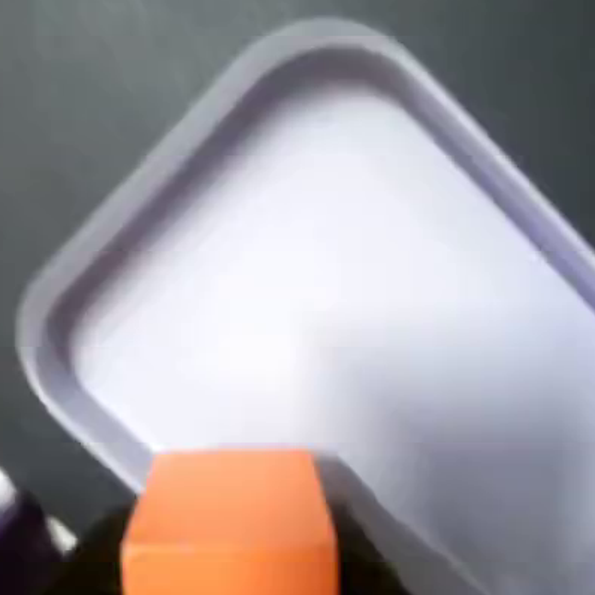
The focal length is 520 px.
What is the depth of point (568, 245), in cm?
7.9
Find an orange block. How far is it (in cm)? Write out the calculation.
Location: (230, 556)
Endpoints: (123, 553), (335, 553)
Size in the image = 335 − 123 = 212 px
Actual size ≈ 2.9 cm
Distance = focal length × actual size ÷ size in the image = 520 × 2.9 ÷ 212 = 7.1 cm
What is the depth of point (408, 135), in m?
0.084
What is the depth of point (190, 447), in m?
0.102
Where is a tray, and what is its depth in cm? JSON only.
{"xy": [326, 269], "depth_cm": 9.1}
